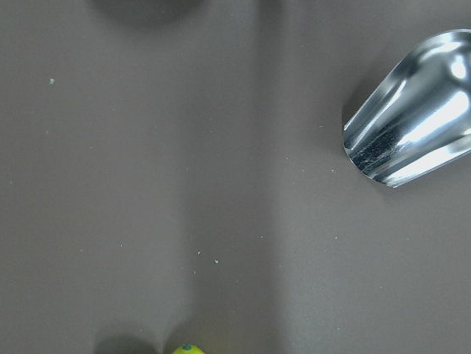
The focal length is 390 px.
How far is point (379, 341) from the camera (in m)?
0.365
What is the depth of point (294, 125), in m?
0.367
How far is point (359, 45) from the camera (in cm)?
35.8
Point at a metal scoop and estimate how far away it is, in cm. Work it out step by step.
Pixel: (448, 99)
Opposite edges: (416, 47), (468, 152)
Size in the image = √((468 - 416)² + (152 - 47)²) = 117 px
Real size ≈ 9.9 cm
Distance = focal length · real size / size in the image = 390 · 9.9 / 117 = 33.0 cm
